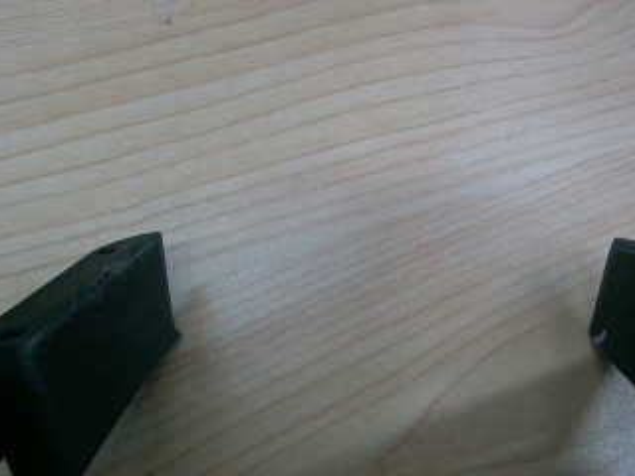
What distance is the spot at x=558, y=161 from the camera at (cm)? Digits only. 11.2
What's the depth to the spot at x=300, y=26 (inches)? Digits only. 5.3
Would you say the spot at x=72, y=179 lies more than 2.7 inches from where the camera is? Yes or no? yes
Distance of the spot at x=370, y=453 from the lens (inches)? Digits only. 3.4
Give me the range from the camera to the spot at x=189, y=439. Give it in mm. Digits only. 89
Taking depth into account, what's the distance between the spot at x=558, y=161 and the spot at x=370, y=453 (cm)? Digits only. 8.8
